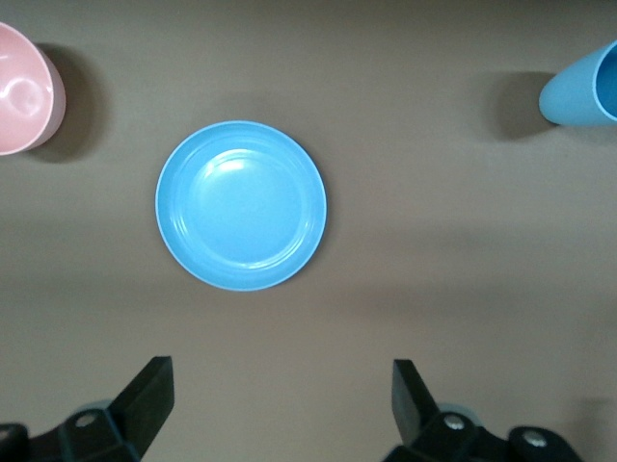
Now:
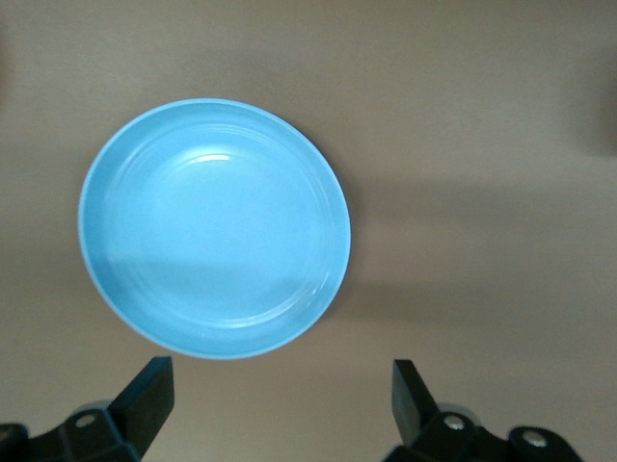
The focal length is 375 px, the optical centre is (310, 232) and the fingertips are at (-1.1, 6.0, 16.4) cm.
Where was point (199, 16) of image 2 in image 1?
[226, 73]
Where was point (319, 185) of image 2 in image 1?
[306, 174]
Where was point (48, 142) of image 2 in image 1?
[135, 156]
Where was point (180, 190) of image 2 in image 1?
[216, 181]
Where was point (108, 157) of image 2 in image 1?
[172, 161]
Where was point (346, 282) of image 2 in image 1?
[325, 238]
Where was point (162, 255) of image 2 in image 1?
[205, 225]
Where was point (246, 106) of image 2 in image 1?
[256, 124]
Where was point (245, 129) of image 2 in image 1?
[256, 139]
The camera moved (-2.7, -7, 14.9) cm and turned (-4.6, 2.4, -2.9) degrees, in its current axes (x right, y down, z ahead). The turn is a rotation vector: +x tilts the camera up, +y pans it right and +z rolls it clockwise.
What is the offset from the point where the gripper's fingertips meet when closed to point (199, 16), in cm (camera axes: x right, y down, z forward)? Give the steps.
Same point in image 1: (226, 73)
Lens distortion: small, but the point shifts too little to triangulate reliably
Depth by eye ≈ 25.9 cm
Right of the camera ≈ -7.8 cm
Down from the camera ≈ -15.1 cm
From the fingertips = (right, down, depth) - fingertips = (-7.8, -15.1, 25.9) - (-1.1, 6.0, 16.4) = (-6.7, -21.1, 9.5) cm
Would the fingertips close on that exact spot? no
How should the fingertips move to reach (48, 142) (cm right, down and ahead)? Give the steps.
Same point in image 1: (135, 156)
Lens distortion: small
Corrected for the turn = (135, 156) rotated by (4.6, -2.4, 2.9) degrees = (117, 112)
Disparity in x = 117 - 48 = 69 px
Pixels from centre = 117 - 310 = -193 px
Depth = (focal length · move right - pixels from centre · move ahead) / disparity = (375 · (-2.7) - (-193) · 14.9) / 69 = (-1012.5 - (-2875.7)) / 69 = 1863.2 / 69 = 27.0 cm
Right of the camera ≈ -19.1 cm
Down from the camera ≈ -6.6 cm
From the fingertips = (right, down, depth) - fingertips = (-19.1, -6.6, 27.0) - (-1.1, 6.0, 16.4) = (-18.0, -12.6, 10.6) cm
Would the fingertips close on that exact spot? no
